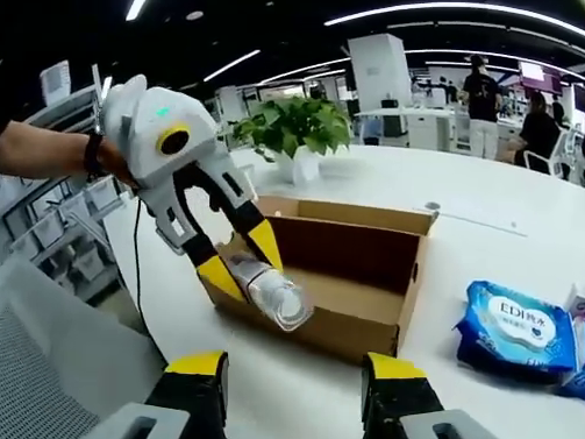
closer to viewer the bottle seen at (270, 289) vs the box seen at (359, 260): The bottle.
closer to viewer the spot at (485, 321) vs the spot at (294, 250): The spot at (485, 321).
closer to viewer the spot at (478, 389) vs the spot at (405, 50): The spot at (478, 389).
closer to viewer the spot at (156, 398) vs the spot at (247, 101): The spot at (156, 398).
